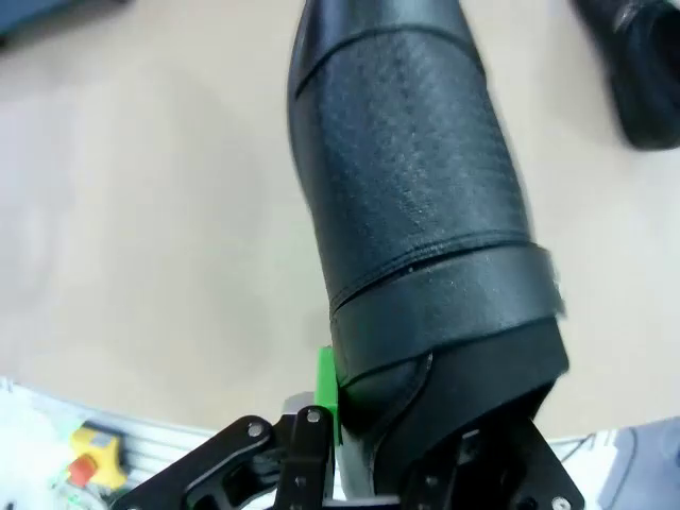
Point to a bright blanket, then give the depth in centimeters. I don't see any bright blanket in this image.
closer one? the point at 619,405 / the held shoe at 414,213
Use a full sentence. Weighing the point at 619,405 against the held shoe at 414,213 for camera distance, the nearer is the held shoe at 414,213.
Depth ordering question: the point at 393,64 in front of the point at 270,262 relative to the camera? Yes
